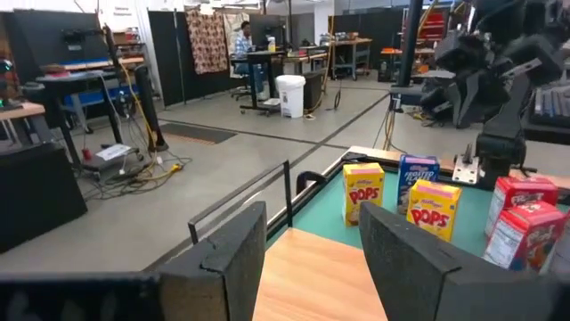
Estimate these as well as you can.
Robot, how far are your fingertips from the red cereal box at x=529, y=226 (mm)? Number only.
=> 410
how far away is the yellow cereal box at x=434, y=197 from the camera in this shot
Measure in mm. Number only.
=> 463
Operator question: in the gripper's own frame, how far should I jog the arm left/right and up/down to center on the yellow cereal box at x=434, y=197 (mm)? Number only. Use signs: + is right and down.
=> 225, 154
